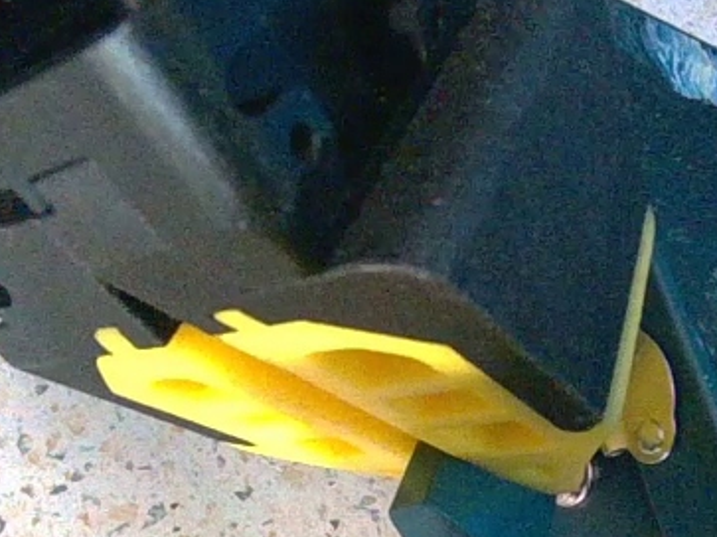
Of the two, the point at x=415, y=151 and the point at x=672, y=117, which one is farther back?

point at x=672, y=117

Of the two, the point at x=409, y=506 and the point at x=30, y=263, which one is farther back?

point at x=409, y=506

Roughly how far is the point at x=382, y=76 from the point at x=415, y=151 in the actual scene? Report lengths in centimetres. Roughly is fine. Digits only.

1

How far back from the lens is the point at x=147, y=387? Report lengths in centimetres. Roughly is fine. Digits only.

9

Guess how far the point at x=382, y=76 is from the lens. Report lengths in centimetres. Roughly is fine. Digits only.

7

